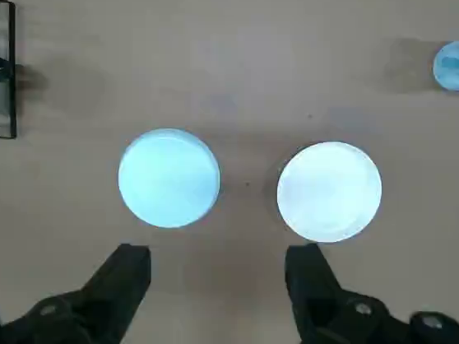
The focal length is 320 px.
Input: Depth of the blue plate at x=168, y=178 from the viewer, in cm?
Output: About 53.7 centimeters.
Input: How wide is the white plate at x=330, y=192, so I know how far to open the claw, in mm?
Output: About 183 millimeters.
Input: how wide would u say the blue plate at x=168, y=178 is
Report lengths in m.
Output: About 0.173 meters.
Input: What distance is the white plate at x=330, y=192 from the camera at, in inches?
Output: About 22.4 inches.
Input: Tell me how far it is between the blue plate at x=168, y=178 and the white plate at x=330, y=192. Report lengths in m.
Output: About 0.286 meters.
